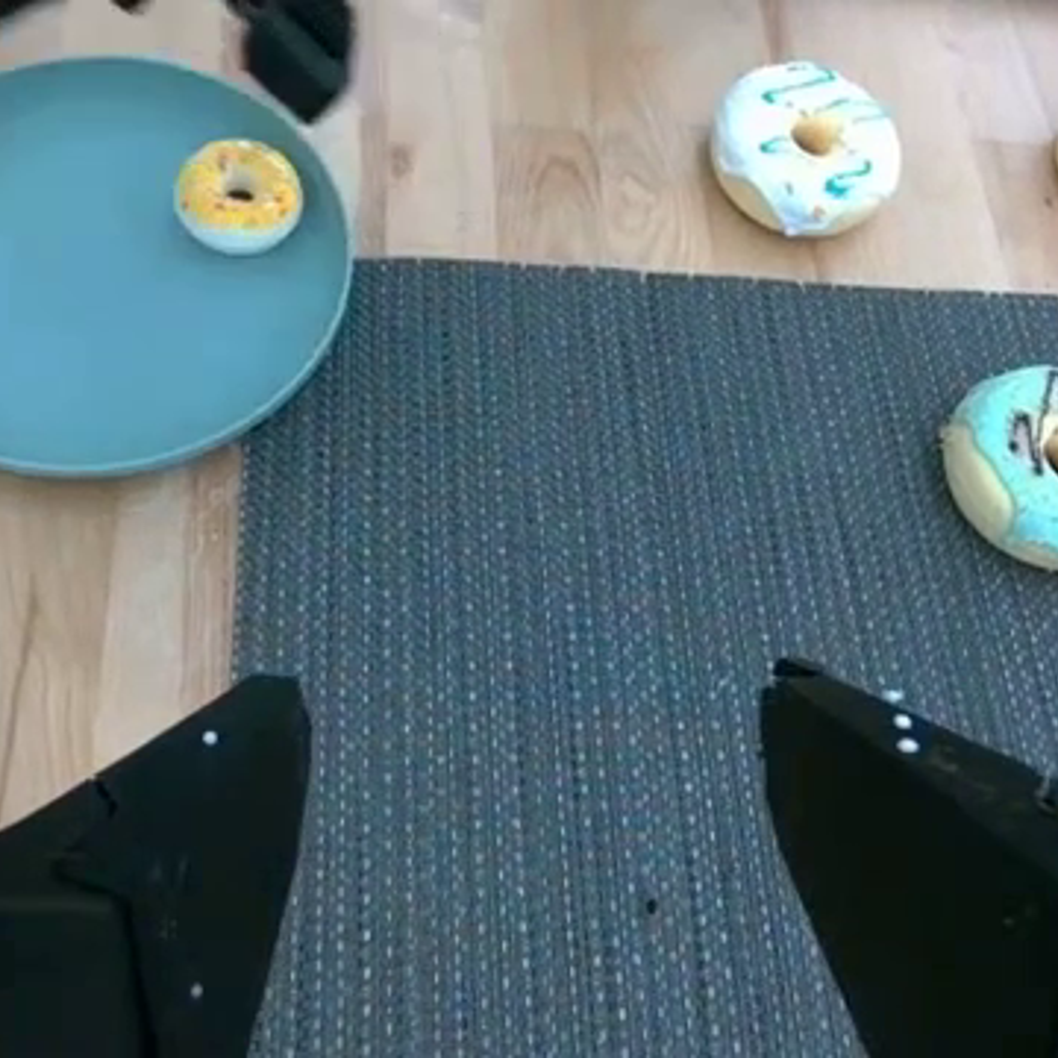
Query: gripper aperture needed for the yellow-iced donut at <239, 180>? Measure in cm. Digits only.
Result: 4.6
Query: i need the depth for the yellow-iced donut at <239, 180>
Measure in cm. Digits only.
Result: 36.5
